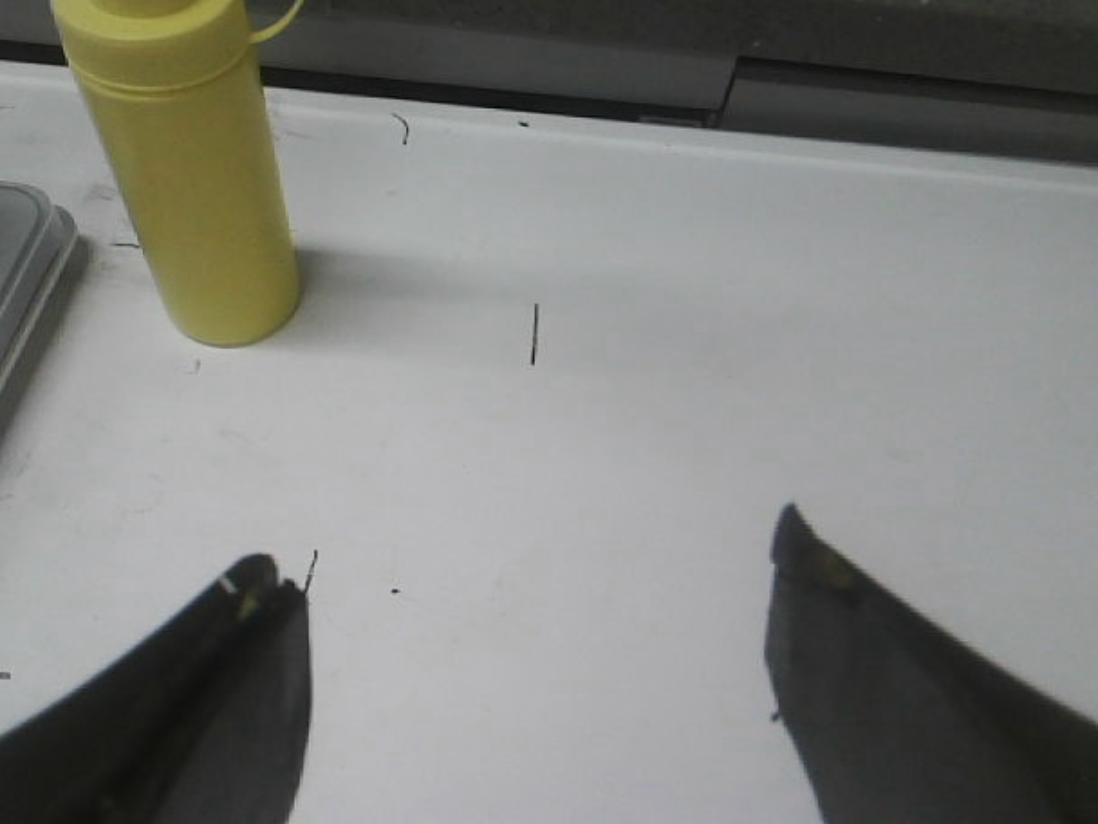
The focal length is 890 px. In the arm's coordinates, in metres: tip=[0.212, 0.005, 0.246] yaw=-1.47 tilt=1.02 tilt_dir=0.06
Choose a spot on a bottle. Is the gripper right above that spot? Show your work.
Bottle: pixel (152, 28)
Spot straight below the gripper: below the image
Gap right in the image ≈ -0.113 m
Gap up in the image ≈ 0.214 m
Image right, in the arm's axes = (cos(yaw), sin(yaw)) = (cos(-1.47), sin(-1.47)) = (0.101, -0.995)
Image up, in the arm's axes = (-sin(yaw), cos(yaw)) = (0.995, 0.101)
Move = gap right * image right + gap up * image up = -0.113 * (0.101, -0.995) + 0.214 * (0.995, 0.101) = (0.202, 0.134) m
Target = tip + move = (0.212, 0.005) + (0.202, 0.134) = (0.414, 0.139) m
Distance to move = sqrt(0.202^2 + 0.134^2) = 0.242 m
Lined up (within 0.02 m)? 0.242 >= 0.02, so no
